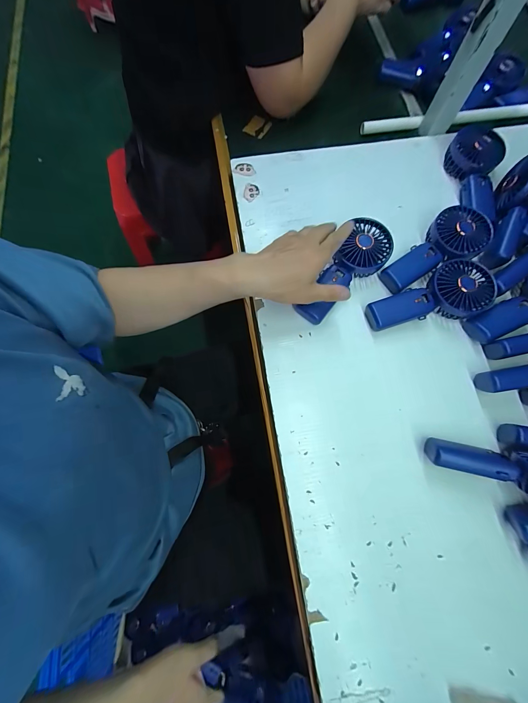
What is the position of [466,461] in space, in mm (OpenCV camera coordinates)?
(245, 133, 341)

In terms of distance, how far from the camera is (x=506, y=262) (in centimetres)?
43.7

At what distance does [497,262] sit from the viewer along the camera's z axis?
1.449 feet

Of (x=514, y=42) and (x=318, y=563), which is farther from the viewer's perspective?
(x=514, y=42)

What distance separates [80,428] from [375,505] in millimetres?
357

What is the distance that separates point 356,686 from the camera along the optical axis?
1.033 feet

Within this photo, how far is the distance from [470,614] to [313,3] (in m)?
1.200

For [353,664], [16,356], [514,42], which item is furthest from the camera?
[514,42]

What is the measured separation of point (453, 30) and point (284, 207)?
2.247 feet

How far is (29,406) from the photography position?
224 mm

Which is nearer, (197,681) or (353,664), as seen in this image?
(353,664)

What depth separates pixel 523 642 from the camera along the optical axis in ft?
1.106

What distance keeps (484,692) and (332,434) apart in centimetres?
31.3

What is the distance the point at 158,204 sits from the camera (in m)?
0.858

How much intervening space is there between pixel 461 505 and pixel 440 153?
59.8cm

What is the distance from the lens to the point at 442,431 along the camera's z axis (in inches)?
15.36

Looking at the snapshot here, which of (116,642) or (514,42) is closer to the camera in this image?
(514,42)

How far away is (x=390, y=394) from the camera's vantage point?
405 mm

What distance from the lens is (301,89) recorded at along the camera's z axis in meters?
0.558

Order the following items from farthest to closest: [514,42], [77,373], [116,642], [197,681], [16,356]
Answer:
[116,642]
[514,42]
[197,681]
[77,373]
[16,356]

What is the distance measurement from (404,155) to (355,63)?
28.5 centimetres

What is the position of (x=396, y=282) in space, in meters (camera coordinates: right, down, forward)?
(0.206, -0.109, 0.440)

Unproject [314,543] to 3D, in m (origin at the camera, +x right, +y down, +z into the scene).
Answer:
(0.063, 0.239, 0.350)
